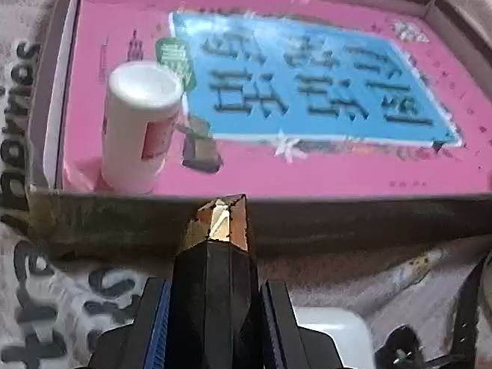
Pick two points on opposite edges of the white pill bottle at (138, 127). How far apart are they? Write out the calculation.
True span ≈ 2.5 cm
Opposite edges: (104, 124), (173, 130)
Span in the image = sqrt((173 - 104)^2 + (130 - 124)^2) = 69 px
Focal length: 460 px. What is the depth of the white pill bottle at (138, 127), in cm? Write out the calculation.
Distance from the camera = focal length * true span / span in the image = 460 * 2.5 / 69 = 16.7 cm
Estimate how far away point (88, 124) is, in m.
0.202
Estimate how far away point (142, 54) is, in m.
0.248
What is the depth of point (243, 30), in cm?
28.5
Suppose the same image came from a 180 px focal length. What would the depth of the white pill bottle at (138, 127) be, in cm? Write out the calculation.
Distance from the camera = focal length * true span / span in the image = 180 * 2.5 / 69 = 6.5 cm
